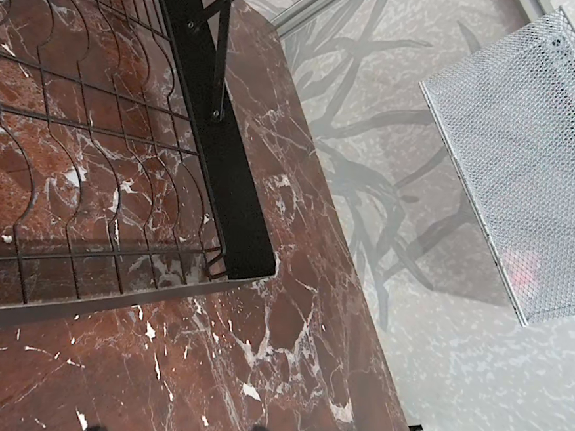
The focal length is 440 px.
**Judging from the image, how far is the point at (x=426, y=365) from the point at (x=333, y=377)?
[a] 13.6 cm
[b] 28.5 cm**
b

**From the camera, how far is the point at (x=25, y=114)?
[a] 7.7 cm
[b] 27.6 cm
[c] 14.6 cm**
b

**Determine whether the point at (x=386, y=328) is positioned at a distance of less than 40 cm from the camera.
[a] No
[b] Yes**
a

